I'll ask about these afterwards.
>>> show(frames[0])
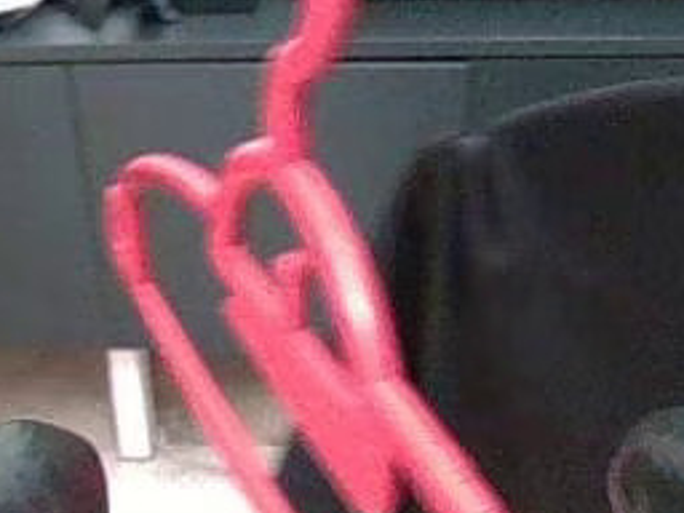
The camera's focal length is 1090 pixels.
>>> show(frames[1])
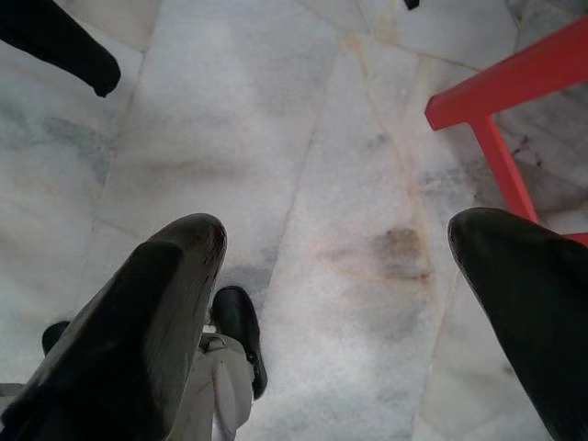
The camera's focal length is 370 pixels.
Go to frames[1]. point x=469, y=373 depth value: 67 cm
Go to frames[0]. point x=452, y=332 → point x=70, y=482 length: 28 cm
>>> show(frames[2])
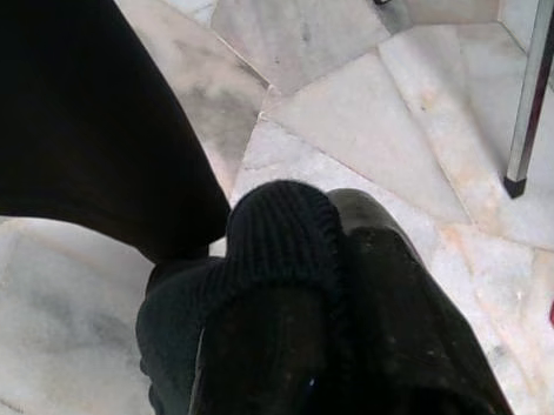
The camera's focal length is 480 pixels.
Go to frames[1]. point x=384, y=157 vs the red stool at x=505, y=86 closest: the red stool at x=505, y=86
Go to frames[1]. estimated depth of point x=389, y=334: 67 cm
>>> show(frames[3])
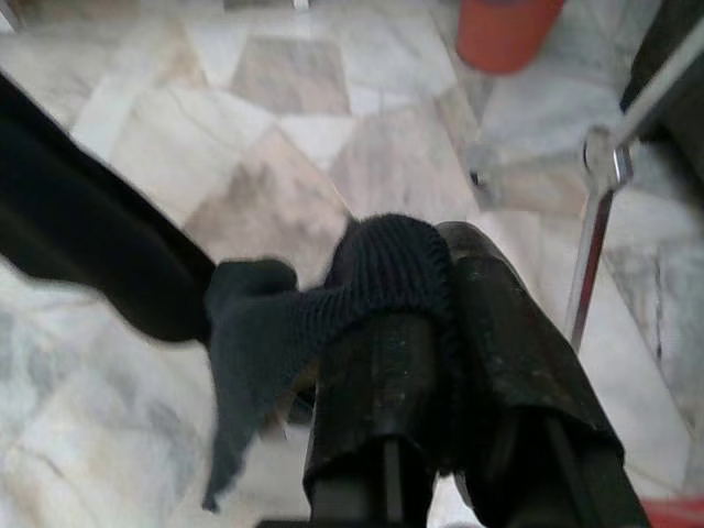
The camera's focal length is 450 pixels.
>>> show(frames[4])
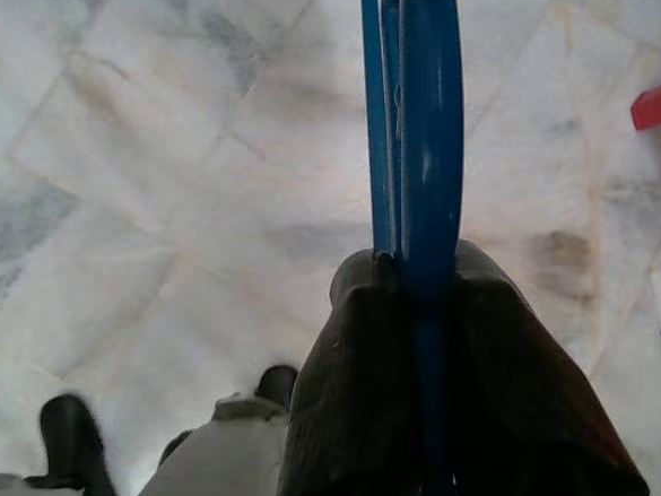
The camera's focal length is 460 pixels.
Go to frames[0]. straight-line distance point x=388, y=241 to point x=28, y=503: 30 cm
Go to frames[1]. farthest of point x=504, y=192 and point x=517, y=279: point x=504, y=192
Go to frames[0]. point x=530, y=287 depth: 34 cm
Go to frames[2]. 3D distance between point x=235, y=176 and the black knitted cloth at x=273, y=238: 70 cm
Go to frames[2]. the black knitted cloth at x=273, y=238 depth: 7 cm
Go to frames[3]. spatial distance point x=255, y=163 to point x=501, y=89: 60 cm
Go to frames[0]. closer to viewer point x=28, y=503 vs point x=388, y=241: point x=28, y=503
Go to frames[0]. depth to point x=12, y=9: 109 cm
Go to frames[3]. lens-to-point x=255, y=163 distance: 94 cm
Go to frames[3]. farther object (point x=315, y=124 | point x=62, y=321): point x=315, y=124
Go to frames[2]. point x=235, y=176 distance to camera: 76 cm
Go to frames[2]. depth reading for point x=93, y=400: 63 cm
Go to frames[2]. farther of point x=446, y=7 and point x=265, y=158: point x=446, y=7
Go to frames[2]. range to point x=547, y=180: 80 cm
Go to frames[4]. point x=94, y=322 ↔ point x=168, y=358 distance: 12 cm
